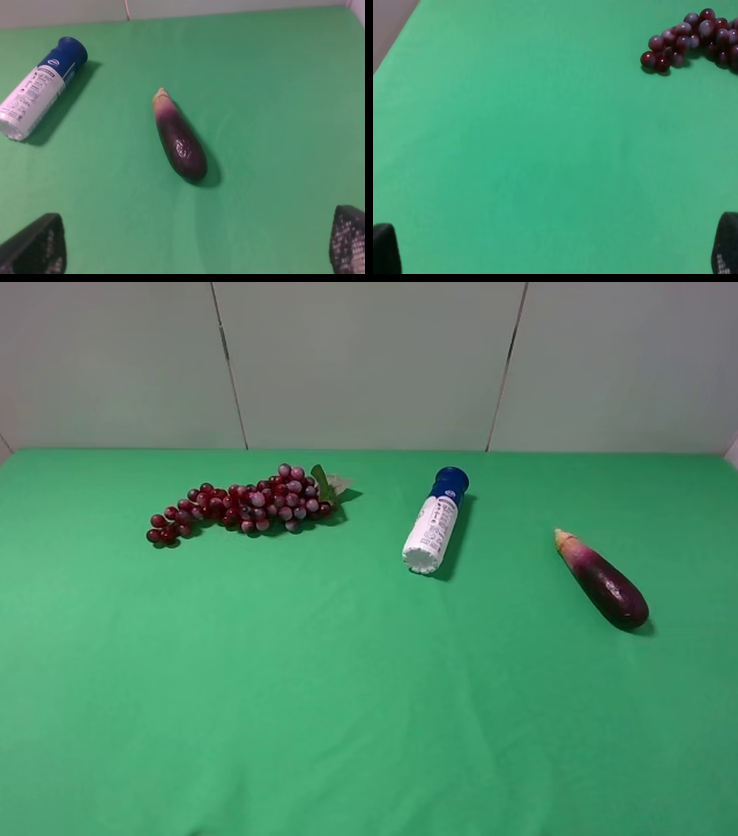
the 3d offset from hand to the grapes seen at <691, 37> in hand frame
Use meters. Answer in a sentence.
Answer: To bring the fingertips to the grapes seen at <691, 37>, the gripper must move 0.176 m to the right, 0.024 m up and 0.367 m forward.
